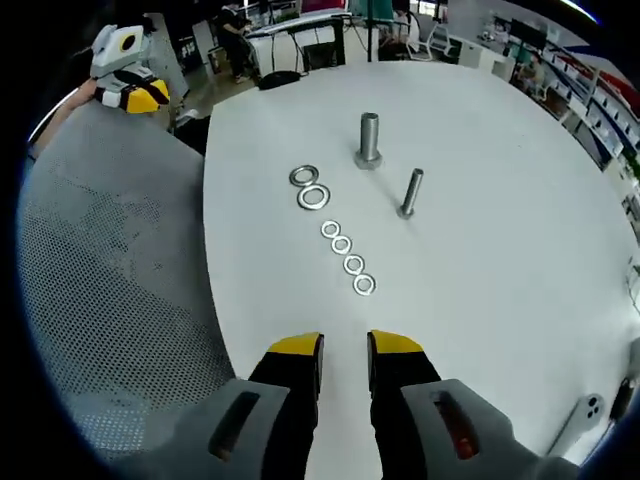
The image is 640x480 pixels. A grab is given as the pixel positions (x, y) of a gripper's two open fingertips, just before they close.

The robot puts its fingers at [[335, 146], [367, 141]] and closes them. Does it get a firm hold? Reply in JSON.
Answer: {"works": false, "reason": "finger_hits_object"}

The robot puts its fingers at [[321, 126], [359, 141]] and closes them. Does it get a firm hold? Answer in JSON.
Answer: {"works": false, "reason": "finger_hits_object"}

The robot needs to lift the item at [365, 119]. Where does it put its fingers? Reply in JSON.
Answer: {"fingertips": [[343, 139], [393, 140]]}

